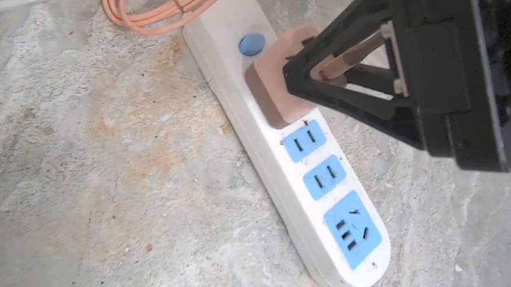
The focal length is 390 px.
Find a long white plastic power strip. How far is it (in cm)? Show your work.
Location: (333, 223)
Edge pixels: (255, 168), (328, 127)
Apparent span = √((328 − 255)² + (168 − 127)²) = 84 px
True span ≈ 5.4 cm
Distance from the camera = focal length × true span ÷ apparent span = 390 × 5.4 ÷ 84 = 25.1 cm
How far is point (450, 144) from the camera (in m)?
0.143
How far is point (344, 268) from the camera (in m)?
0.226
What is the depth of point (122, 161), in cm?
21.9
